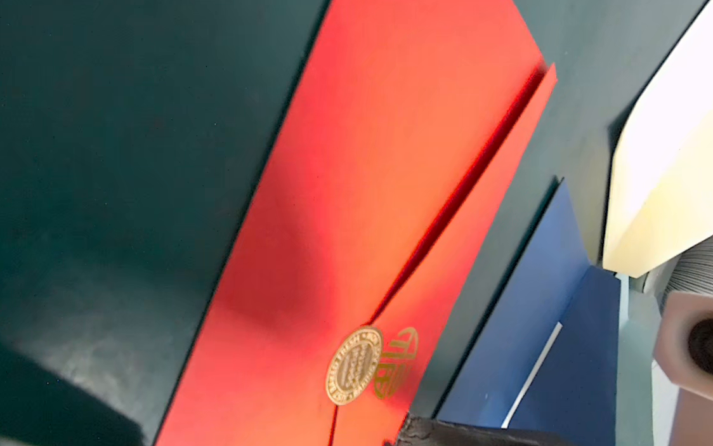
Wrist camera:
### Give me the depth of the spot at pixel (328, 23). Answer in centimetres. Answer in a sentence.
Seen from the camera, the spot at pixel (328, 23) lies at a depth of 9.0 centimetres.

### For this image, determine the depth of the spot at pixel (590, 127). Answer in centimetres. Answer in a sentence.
The camera sees the spot at pixel (590, 127) at a depth of 22.7 centimetres.

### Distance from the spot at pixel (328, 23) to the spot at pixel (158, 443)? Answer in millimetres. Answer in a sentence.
The spot at pixel (328, 23) lies at a distance from the spot at pixel (158, 443) of about 92 millimetres.

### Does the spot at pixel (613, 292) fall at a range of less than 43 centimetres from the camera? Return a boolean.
true

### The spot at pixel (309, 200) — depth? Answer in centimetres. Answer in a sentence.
The camera is separated from the spot at pixel (309, 200) by 10.0 centimetres.

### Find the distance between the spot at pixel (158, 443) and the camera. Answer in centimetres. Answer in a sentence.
Measured from the camera, the spot at pixel (158, 443) is 8.6 centimetres away.

